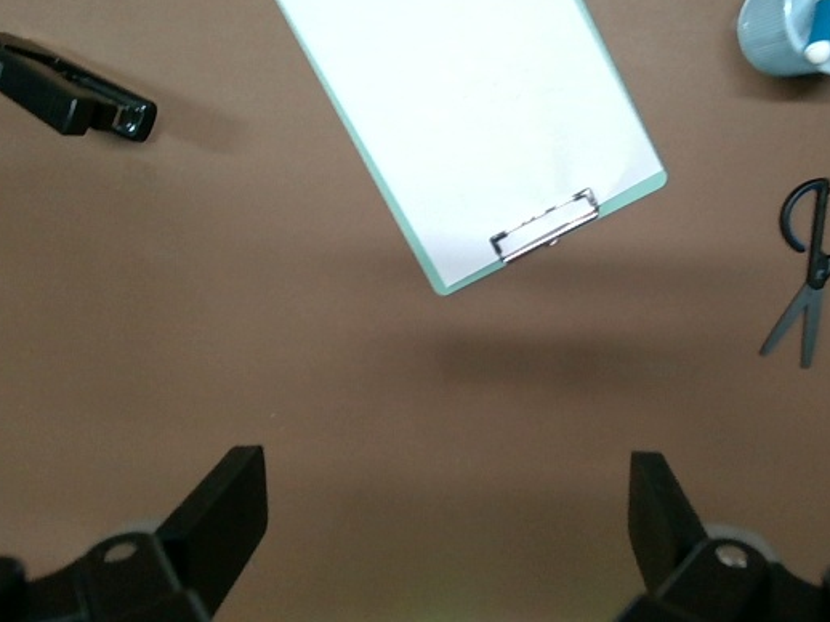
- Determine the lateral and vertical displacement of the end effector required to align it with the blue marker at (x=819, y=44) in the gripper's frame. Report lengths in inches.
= right: 8.6, then up: 6.1
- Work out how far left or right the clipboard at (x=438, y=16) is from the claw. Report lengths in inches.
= left: 1.2
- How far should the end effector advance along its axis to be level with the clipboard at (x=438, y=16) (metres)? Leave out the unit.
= 0.371
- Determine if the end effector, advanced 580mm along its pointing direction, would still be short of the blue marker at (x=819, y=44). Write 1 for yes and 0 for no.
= 0
